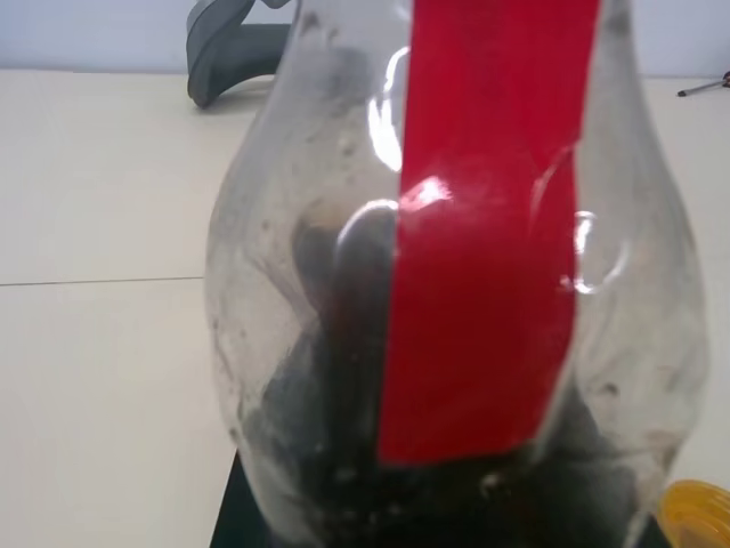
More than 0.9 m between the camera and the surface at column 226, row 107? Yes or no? no
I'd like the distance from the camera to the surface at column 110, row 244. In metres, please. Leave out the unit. 0.246
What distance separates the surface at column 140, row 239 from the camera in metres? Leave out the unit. 0.253
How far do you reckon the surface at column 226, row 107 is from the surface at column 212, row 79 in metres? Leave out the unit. 0.027
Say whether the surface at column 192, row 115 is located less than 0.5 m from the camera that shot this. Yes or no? yes
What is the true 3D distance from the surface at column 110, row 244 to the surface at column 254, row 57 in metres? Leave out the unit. 0.239
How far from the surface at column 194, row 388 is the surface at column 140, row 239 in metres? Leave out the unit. 0.117
